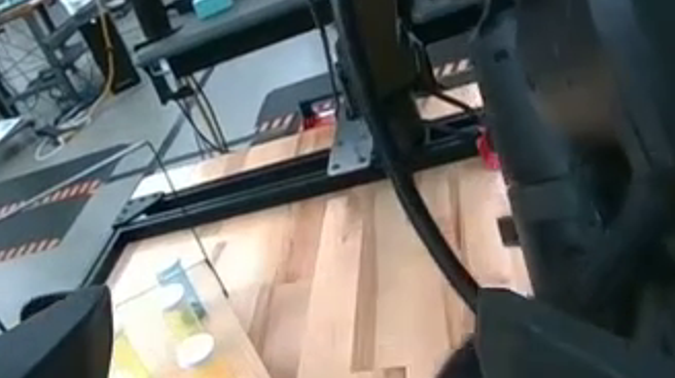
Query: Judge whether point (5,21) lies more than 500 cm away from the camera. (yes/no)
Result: No.
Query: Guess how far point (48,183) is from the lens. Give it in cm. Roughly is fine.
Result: Approx. 349 cm.
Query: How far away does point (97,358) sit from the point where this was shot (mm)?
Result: Approx. 92 mm.
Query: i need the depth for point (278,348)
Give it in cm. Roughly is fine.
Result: Approx. 56 cm.
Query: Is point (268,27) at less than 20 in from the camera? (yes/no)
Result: No.
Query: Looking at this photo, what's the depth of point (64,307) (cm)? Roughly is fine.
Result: Approx. 9 cm.
